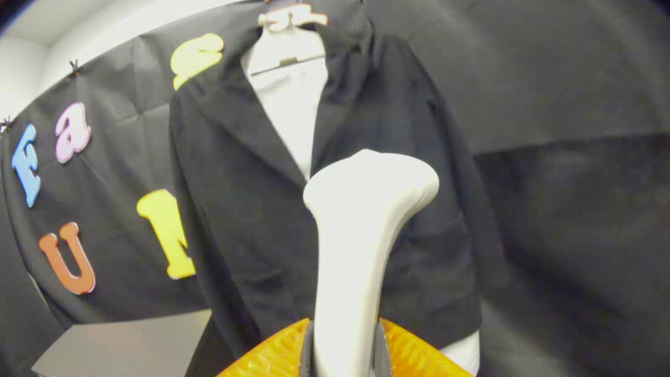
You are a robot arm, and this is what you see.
Operator: Tell me how far into the scene pixel <406, 144> sits, measured from the camera.
Robot: 0.354 meters.
Operator: What distance separates pixel <357, 10> from the camera?
Robot: 0.766 meters.
Operator: Along the viewing direction, how far away is pixel <168, 91>?
Robot: 0.684 meters.
